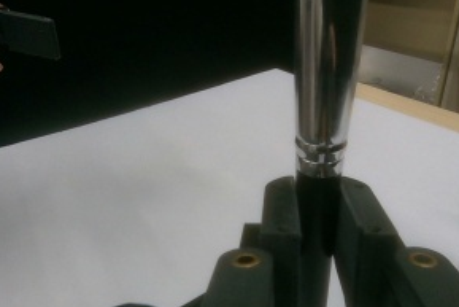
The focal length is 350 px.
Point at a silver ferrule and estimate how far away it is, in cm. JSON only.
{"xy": [331, 10], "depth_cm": 5.8}
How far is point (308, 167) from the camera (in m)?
0.07
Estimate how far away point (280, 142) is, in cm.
41.6
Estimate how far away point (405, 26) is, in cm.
166.5
